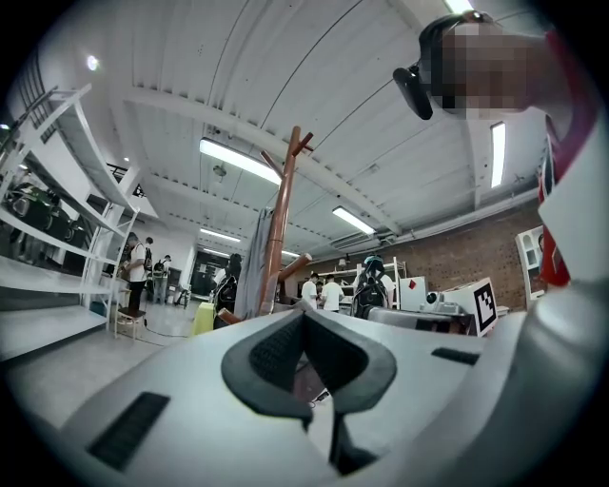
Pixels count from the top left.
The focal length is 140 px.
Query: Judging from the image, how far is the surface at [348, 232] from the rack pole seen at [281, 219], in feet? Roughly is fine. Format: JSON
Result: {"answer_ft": 13}
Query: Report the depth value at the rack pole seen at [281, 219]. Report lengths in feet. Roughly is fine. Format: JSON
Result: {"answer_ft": 1}
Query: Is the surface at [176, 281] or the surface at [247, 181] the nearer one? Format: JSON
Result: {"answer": "surface at [247, 181]"}
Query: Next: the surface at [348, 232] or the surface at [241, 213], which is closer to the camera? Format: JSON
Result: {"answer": "surface at [241, 213]"}
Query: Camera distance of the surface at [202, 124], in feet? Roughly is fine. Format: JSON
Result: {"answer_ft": 4}
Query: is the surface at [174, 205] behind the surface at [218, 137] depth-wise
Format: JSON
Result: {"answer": true}
